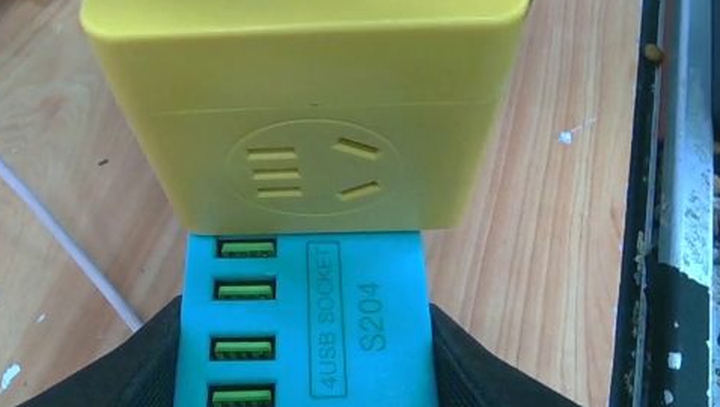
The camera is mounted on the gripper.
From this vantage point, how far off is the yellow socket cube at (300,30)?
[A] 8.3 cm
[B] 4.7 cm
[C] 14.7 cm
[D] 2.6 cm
[A] 8.3 cm
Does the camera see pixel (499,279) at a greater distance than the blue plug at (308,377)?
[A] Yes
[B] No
[A] Yes
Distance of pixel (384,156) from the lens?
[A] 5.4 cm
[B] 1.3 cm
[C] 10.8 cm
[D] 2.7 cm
[C] 10.8 cm
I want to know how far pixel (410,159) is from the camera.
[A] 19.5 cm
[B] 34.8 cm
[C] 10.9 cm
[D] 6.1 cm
[C] 10.9 cm
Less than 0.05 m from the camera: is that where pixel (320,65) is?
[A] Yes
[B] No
[B] No
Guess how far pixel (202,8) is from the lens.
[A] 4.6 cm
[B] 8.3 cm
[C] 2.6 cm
[B] 8.3 cm
